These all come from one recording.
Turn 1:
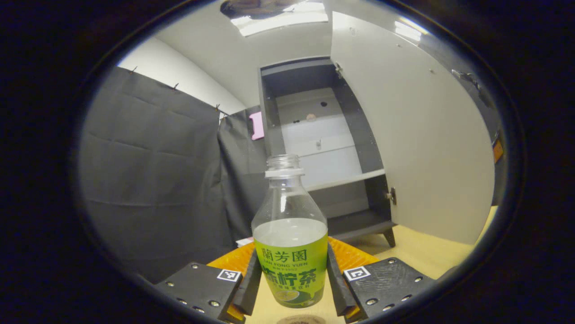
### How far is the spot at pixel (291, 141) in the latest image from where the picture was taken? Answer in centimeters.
40.9

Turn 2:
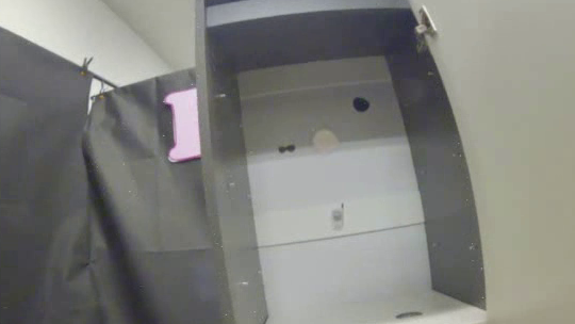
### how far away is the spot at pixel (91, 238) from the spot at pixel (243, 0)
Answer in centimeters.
91.9

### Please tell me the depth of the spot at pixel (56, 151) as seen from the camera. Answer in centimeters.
102.3

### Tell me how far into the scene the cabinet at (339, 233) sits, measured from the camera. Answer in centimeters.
69.3

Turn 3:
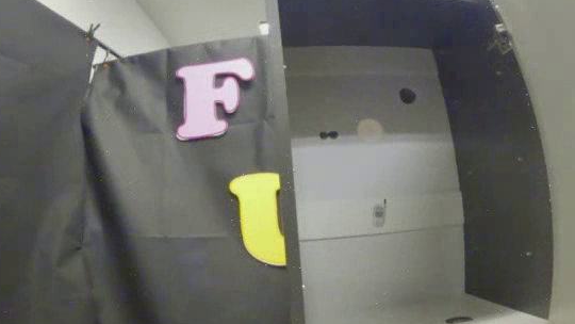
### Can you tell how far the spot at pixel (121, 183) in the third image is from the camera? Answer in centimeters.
88.6

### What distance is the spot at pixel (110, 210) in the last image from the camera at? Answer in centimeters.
85.8

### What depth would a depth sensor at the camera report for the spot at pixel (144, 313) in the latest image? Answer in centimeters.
76.6

